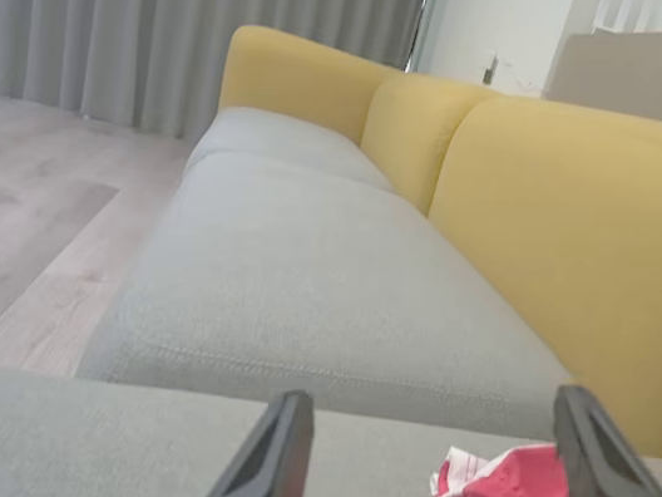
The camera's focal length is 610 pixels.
Compared with point (622, 470), is point (399, 298) closer to the camera?
Answer:
Nope.
Out of point (50, 168) and point (48, 334), which is closer in?
Answer:
Point (48, 334).
So how far away from us is point (460, 0) in this picture (cm)? No need to be exact.
Answer:
Approximately 301 cm.
farther from camera: point (242, 182) or point (36, 267)?
Answer:
Point (36, 267).
For the log: distance between point (399, 298) and point (36, 267) (cm)? No need to be exact.
Answer:
Approximately 108 cm.
